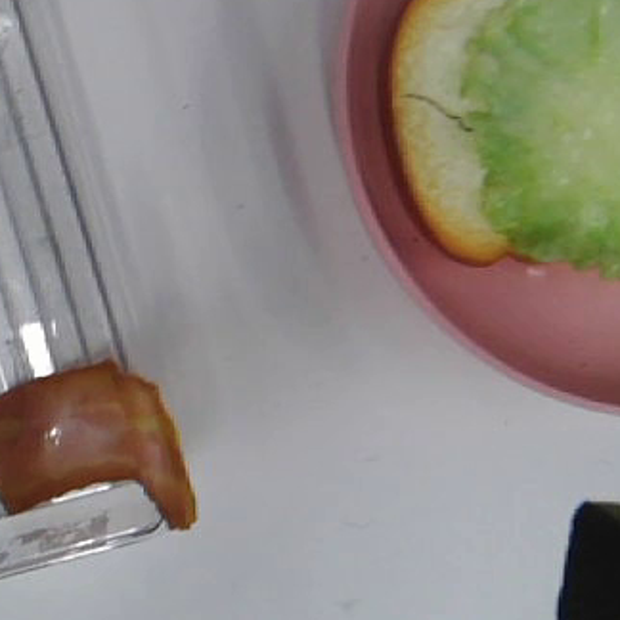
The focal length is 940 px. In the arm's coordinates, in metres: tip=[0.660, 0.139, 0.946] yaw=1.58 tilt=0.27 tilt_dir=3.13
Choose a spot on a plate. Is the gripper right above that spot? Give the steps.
Plate: pixel (613, 345)
Spot straight below the gripper: (169, 400)
Offset right in the image ≈ 0.154 m
Offset up in the image ≈ 0.010 m
Image right, in the arm's axes = (cos(yaw), sin(yaw)) = (cos(1.58), sin(1.58)) = (-0.009, 1.000)
Image up, in the arm's axes = (-sin(yaw), cos(yaw)) = (-1.000, -0.009)
Move = offset right × image right + offset up × image up = 0.154 × (-0.009, 1.000) + 0.010 × (-1.000, -0.009) = (-0.011, 0.154) m
Goal = tip + move = (0.660, 0.139) + (-0.011, 0.154) = (0.649, 0.293) m
Length of the move = √((-0.011)² + 0.154²) = 0.154 m
Lined up (within 0.02 m)? 0.154 ≥ 0.02, so no
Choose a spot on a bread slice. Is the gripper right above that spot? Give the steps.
Bread slice: pixel (450, 6)
Spot straight below the gripper: (169, 400)
Offset right in the image ≈ 0.090 m
Offset up in the image ≈ 0.119 m
Image right, in the arm's axes = (cos(yaw), sin(yaw)) = (cos(1.58), sin(1.58)) = (-0.009, 1.000)
Image up, in the arm's axes = (-sin(yaw), cos(yaw)) = (-1.000, -0.009)
Move = offset right × image right + offset up × image up = 0.090 × (-0.009, 1.000) + 0.119 × (-1.000, -0.009) = (-0.120, 0.089) m
Goal = tip + move = (0.660, 0.139) + (-0.120, 0.089) = (0.540, 0.228) m
Length of the move = √((-0.120)² + 0.089²) = 0.149 m
Lined up (within 0.02 m)? 0.149 ≥ 0.02, so no
